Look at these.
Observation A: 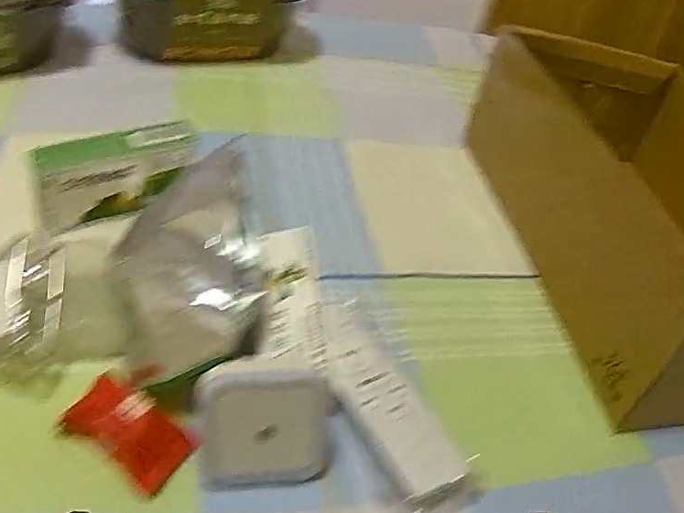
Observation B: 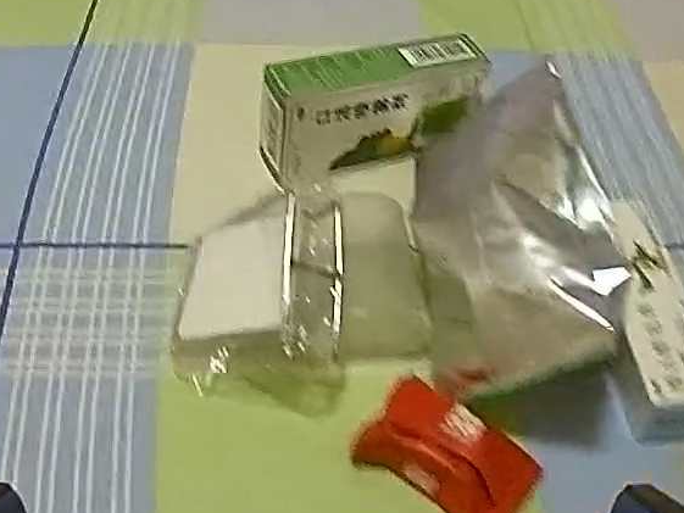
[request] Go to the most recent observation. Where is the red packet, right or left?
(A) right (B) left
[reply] (A) right
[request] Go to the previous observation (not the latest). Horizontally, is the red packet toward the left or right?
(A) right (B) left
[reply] (B) left
